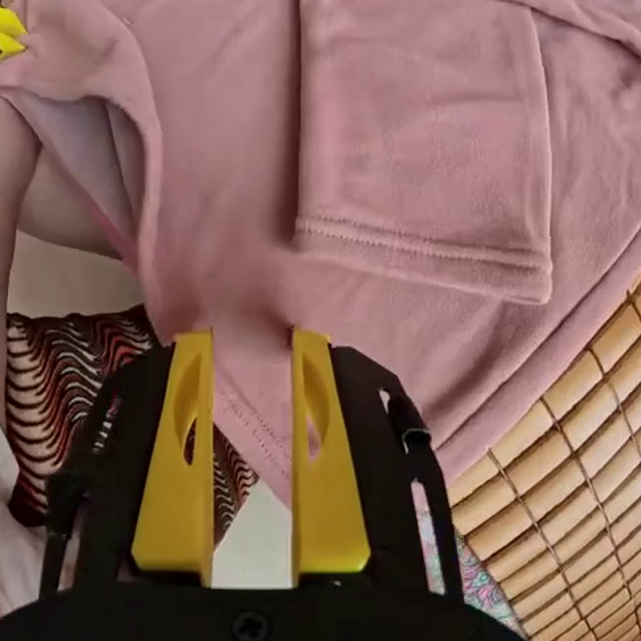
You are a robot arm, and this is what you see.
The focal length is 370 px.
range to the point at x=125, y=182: 15.7 centimeters.
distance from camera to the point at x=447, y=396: 15.9 centimeters.
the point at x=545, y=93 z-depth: 13.3 centimeters.
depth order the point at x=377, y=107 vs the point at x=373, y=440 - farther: The point at x=377, y=107.
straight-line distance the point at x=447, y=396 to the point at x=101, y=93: 21.6 centimeters.
